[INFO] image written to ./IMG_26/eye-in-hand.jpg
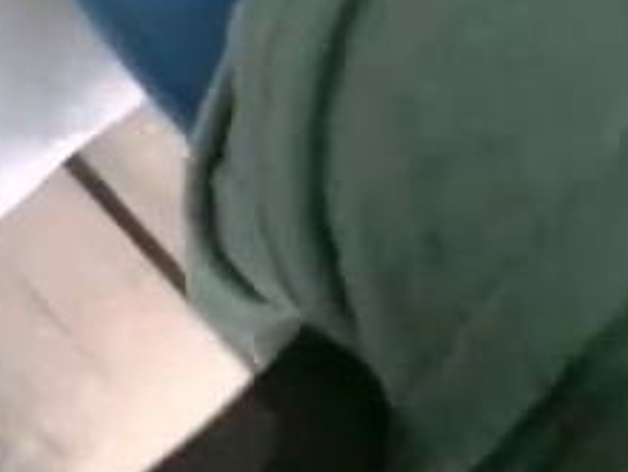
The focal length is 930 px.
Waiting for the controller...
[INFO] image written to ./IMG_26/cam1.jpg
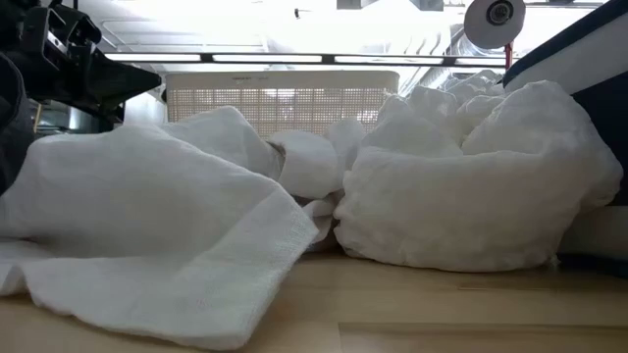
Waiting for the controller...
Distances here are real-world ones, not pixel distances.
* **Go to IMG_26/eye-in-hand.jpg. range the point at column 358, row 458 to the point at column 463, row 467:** 0.018 meters.
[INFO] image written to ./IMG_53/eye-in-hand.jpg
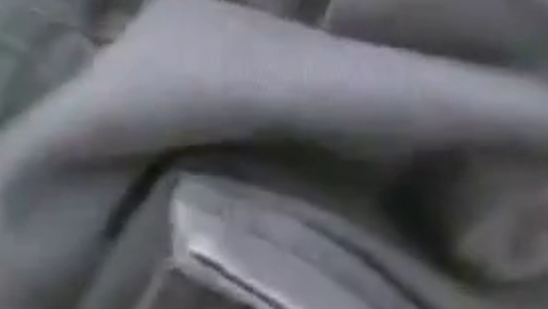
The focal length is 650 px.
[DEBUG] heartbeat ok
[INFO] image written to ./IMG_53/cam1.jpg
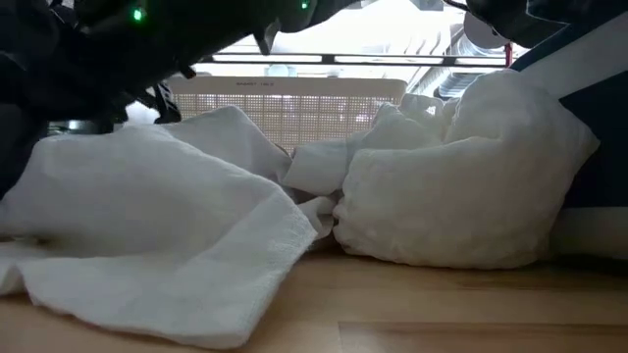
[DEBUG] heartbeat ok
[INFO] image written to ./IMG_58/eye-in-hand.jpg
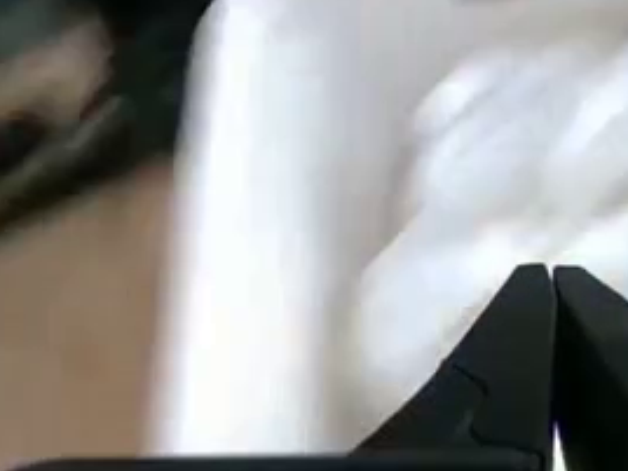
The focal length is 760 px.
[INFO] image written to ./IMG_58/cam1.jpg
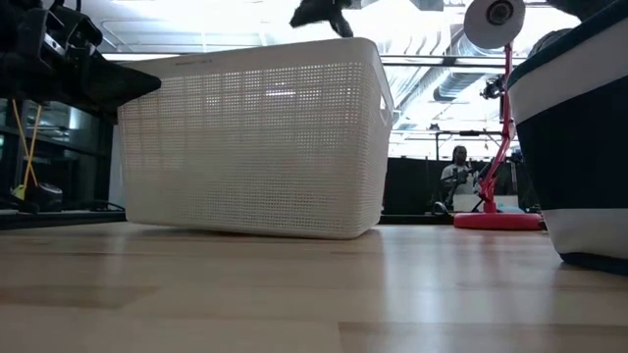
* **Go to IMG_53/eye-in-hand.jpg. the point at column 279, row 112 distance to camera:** 0.104 meters.
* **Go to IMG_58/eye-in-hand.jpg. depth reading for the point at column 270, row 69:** 0.359 meters.
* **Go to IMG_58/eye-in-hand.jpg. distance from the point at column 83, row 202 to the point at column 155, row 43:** 0.147 meters.
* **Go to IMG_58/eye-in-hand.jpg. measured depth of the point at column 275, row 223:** 0.362 meters.
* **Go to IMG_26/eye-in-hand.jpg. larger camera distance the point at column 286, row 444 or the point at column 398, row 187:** The point at column 398, row 187.
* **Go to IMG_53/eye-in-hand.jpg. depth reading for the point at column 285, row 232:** 0.101 meters.
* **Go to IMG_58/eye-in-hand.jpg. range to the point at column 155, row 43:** 0.675 meters.
